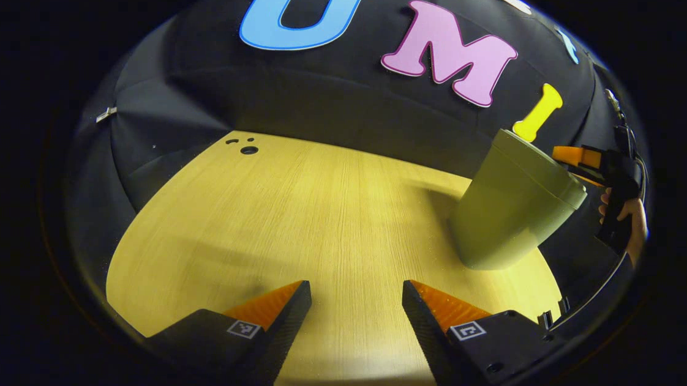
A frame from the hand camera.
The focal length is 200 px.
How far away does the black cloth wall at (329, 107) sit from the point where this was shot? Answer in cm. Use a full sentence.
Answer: The black cloth wall at (329, 107) is at a depth of 51.7cm.
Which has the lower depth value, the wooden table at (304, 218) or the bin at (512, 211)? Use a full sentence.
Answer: Comparing the wooden table at (304, 218) with the bin at (512, 211), the nearer to the camera is the bin.
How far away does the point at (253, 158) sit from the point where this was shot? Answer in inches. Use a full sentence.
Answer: Along the camera's viewing axis, the point at (253, 158) is 20.3in out.
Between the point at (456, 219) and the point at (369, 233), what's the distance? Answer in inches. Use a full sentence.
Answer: Measured in 3D, the distance from the point at (456, 219) to the point at (369, 233) is 8.8in.
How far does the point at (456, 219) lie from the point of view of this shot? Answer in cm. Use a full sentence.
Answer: The distance between the lens and the point at (456, 219) is 40.9cm.
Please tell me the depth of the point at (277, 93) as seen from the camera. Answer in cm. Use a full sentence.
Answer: The range from the camera to the point at (277, 93) is 48.2cm.
